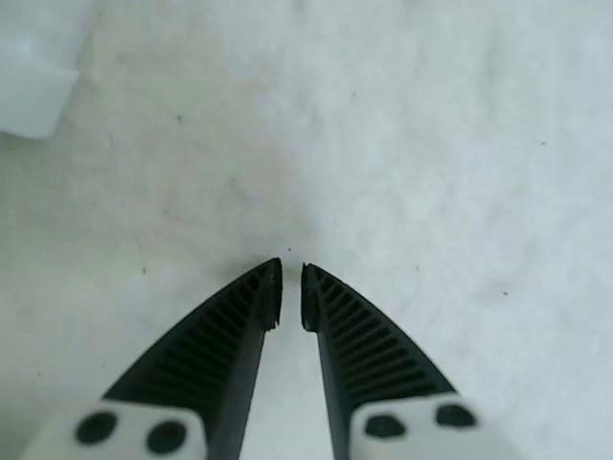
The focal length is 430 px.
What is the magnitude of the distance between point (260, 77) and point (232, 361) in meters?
0.07

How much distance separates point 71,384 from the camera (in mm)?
141

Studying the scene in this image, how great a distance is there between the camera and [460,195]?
0.417ft

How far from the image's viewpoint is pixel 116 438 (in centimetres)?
6.9

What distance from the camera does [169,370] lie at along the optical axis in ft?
0.29

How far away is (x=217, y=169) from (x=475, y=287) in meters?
0.09

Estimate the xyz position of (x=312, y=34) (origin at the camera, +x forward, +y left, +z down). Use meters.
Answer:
(0.112, 0.000, -0.050)

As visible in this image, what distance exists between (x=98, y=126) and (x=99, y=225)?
0.093 feet

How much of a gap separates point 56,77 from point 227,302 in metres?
0.07

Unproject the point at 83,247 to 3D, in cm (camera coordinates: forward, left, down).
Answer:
(12.7, 6.8, 0.5)

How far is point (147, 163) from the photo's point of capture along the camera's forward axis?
0.12 metres

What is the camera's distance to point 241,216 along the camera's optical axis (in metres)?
0.13

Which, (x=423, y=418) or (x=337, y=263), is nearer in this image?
(x=423, y=418)

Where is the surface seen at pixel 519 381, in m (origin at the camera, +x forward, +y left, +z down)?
(0.148, -0.070, 0.052)

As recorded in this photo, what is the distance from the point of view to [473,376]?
0.15 meters

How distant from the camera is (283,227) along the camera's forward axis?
12.8 centimetres

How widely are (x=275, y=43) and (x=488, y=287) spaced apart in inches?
3.79

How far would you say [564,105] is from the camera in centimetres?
12.0

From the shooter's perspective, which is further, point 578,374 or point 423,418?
point 578,374

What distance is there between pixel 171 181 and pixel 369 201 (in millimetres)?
57

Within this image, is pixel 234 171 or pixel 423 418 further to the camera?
pixel 234 171
